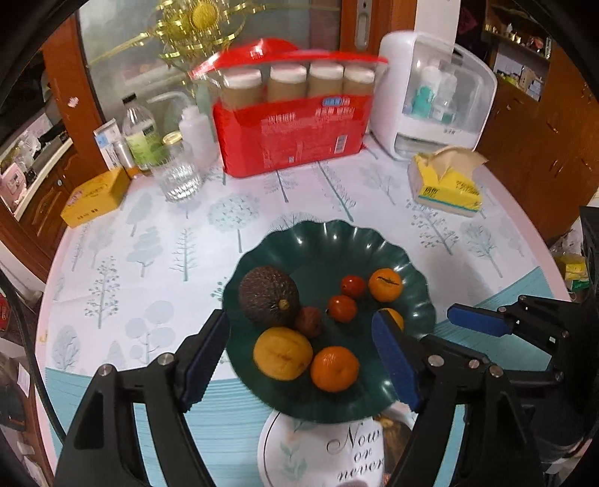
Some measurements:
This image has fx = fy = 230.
A grasp on the dark avocado-like fruit at pixel (269,296) requires a jaw opening of about 5.8 centimeters.
A straight line from the dark green scalloped plate at pixel (317,254) to the dark avocado-like fruit at pixel (269,296) would be 11.1 centimeters long.
